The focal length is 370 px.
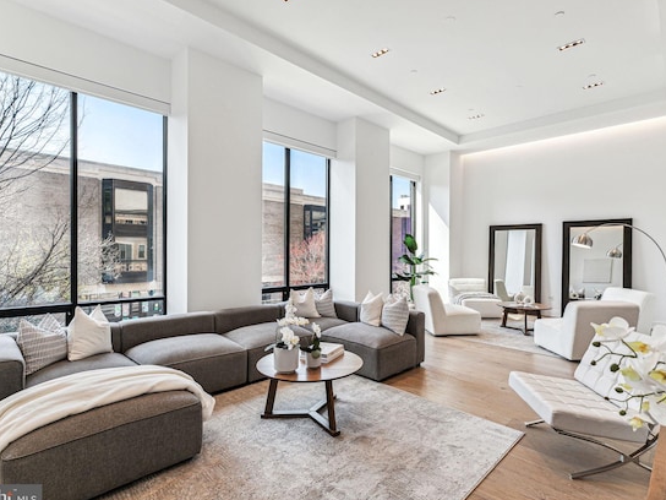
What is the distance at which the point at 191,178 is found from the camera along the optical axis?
428cm

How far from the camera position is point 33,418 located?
200 centimetres

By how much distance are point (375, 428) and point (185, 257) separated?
2.75 metres

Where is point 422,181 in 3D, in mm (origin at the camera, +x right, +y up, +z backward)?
(2090, 1571, -8503)

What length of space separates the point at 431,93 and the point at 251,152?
289 cm

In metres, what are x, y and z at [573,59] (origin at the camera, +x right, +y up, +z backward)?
(2.95, 2.33, -4.43)

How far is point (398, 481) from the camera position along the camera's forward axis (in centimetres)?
218

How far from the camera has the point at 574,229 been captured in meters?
6.74

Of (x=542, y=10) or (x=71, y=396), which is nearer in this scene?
(x=71, y=396)

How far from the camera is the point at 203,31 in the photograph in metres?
3.82

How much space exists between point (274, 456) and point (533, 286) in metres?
6.45

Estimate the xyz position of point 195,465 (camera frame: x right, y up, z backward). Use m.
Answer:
(-0.86, -1.34, -2.37)

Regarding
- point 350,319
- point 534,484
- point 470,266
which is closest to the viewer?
point 534,484

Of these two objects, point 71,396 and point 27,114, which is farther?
point 27,114

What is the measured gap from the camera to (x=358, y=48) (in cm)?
437

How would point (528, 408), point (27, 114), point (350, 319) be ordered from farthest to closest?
point (350, 319), point (27, 114), point (528, 408)

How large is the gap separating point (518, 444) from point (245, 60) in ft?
15.3

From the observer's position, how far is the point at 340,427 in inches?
112

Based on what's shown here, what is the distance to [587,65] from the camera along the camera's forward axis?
4564 millimetres

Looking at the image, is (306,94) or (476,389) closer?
(476,389)

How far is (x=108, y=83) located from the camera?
4088 mm

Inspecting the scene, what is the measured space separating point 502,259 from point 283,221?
4.74m

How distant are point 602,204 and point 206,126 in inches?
263
